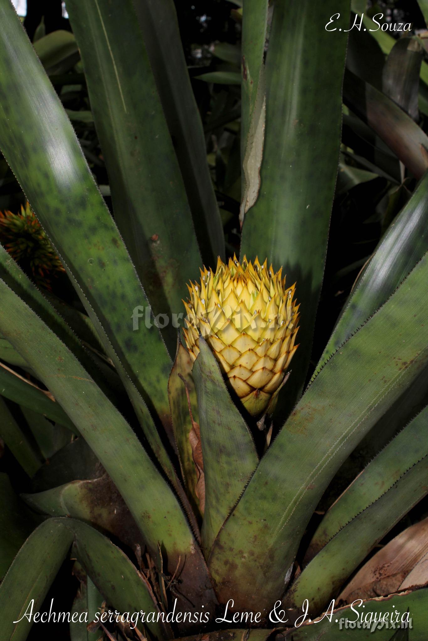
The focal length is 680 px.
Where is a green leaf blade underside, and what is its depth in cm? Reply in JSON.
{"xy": [219, 445], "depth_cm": 58.9}
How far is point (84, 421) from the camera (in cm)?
62.7
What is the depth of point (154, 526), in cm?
65.3
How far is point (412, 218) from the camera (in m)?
0.710
